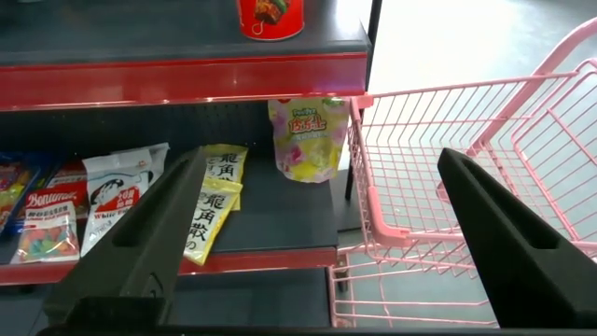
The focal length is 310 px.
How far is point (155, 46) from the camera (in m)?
0.293
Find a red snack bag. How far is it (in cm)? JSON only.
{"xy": [48, 243], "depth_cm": 61.3}
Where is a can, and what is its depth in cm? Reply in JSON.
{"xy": [272, 21], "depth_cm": 28.3}
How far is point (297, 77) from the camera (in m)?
0.295
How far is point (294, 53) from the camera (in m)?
0.285
